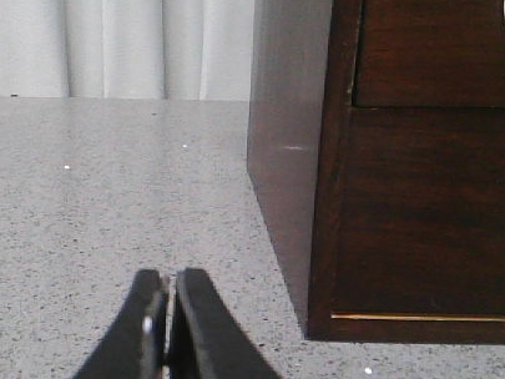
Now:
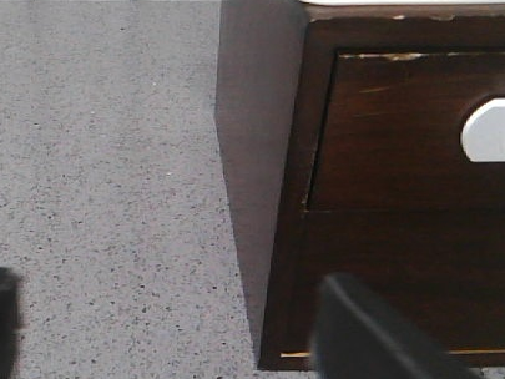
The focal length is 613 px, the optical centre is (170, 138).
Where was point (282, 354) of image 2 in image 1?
[332, 315]
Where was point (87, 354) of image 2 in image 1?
hidden
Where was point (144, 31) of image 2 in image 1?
[174, 116]
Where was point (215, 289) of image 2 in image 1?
[253, 279]
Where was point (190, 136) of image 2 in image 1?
[221, 178]
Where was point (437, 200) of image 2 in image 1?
[488, 92]
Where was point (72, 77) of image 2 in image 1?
[104, 141]
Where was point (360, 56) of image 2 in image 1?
out of view
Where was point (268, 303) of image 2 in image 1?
[315, 234]
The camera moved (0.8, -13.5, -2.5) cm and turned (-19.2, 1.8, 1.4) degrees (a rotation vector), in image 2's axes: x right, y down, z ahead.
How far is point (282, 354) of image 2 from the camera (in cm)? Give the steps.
Same point in image 1: (332, 315)
Lens distortion: small
Without the rotation = (332, 315) rotated by (19.2, -1.8, -1.4) degrees = (307, 101)
Shift in y = 101 − 354 = -253 px
Pixels from centre = 101 − 138 = -37 px
Depth = (focal length × move down − pixels from centre × move ahead) / shift = (613 × (-13.5) − (-37) × (-2.5)) / (-253) = (-8275.5 − 92.5) / (-253) = -8368 / (-253) = 33.1 cm
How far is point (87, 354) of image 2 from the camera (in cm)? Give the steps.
Same point in image 1: hidden, so can't triangulate
Depth by eye ≈ 34.7 cm
